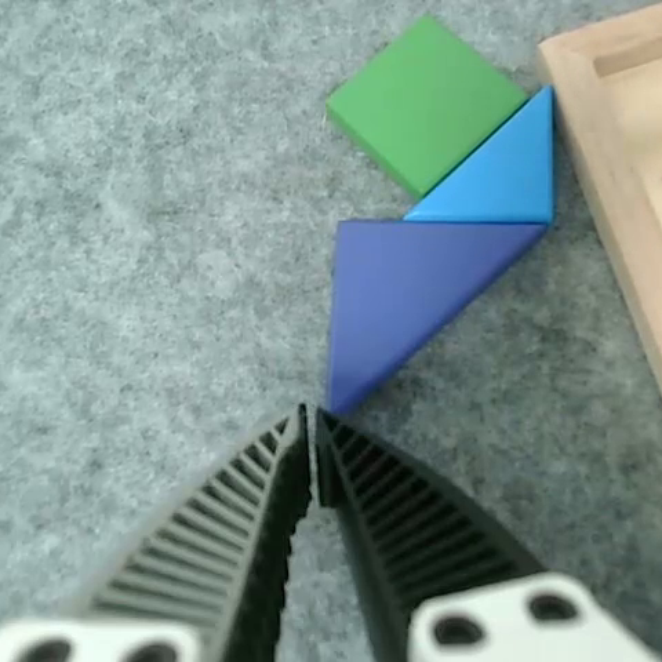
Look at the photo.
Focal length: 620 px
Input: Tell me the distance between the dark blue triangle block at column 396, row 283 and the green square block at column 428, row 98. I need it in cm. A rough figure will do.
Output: Roughly 5 cm.
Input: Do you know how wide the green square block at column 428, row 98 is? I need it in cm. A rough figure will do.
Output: Roughly 4 cm.
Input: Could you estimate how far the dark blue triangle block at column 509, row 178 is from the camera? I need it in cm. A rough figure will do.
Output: Roughly 14 cm.
